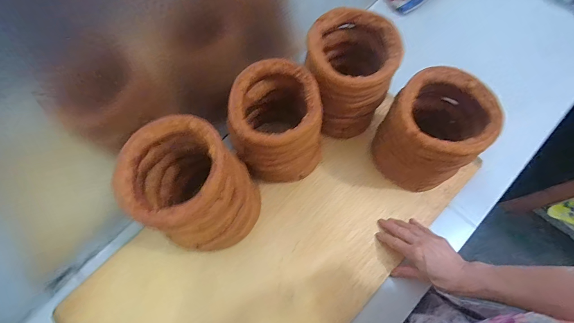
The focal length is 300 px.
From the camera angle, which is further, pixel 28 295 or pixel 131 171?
pixel 28 295

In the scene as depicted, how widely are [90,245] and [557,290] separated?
789 mm

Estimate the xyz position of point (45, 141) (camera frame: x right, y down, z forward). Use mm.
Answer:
(-538, -44, 668)

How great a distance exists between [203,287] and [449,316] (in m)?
0.413

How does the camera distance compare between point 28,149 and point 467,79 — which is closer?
point 467,79

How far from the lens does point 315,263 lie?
1.826 feet

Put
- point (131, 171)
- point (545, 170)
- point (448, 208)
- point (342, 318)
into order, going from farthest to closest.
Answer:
point (545, 170), point (448, 208), point (342, 318), point (131, 171)

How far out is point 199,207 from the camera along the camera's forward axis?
38.9 cm

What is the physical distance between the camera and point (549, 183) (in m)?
1.146

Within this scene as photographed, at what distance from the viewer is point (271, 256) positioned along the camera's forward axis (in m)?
0.566

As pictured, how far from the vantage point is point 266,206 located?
0.588m

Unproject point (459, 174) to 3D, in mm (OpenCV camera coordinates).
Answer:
(350, 27, 609)

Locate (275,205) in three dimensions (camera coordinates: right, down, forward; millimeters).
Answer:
(-22, 85, 585)

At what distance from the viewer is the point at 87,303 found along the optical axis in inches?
21.17

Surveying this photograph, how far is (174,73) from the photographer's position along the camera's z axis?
30.08 inches

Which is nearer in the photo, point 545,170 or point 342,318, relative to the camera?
point 342,318

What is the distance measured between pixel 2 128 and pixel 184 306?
52.6 cm

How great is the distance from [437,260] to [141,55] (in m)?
0.762

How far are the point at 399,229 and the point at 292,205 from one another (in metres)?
0.200

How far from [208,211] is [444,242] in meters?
0.390

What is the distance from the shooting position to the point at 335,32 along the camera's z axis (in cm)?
58.0

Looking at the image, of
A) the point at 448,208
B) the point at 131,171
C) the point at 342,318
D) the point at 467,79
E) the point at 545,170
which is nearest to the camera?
the point at 131,171

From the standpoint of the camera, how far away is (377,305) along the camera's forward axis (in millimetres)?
548
